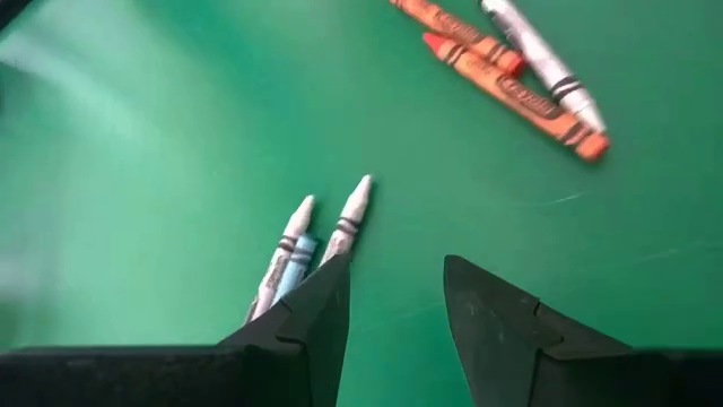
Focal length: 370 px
Say the move that gets the fingers lined up with the white crayon at (542, 66).

56 mm right; 58 mm up

From where this photo was taken, how far away is the white crayon at (542, 66)?

135 mm

